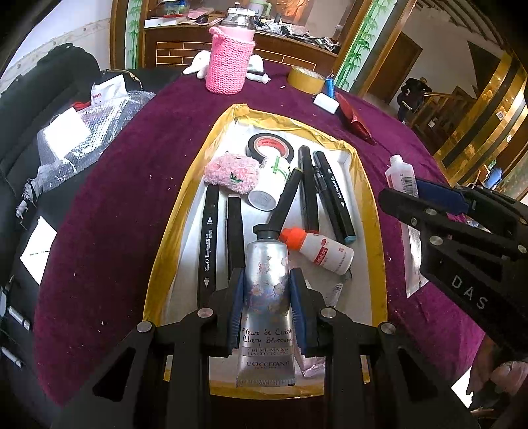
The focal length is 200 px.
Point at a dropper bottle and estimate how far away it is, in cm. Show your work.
Location: (318, 249)
Opposite edges: (310, 261), (322, 235)
Size in the image = √((322 − 310)² + (261 − 235)²) = 29 px
Actual size ≈ 2.6 cm
Depth = focal length × actual size / size in the image = 200 × 2.6 / 29 = 17.9 cm
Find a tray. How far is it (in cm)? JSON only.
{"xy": [370, 198], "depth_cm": 21.2}
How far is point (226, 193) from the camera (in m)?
0.203
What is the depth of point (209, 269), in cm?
15.3
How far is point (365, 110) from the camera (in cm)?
53.7
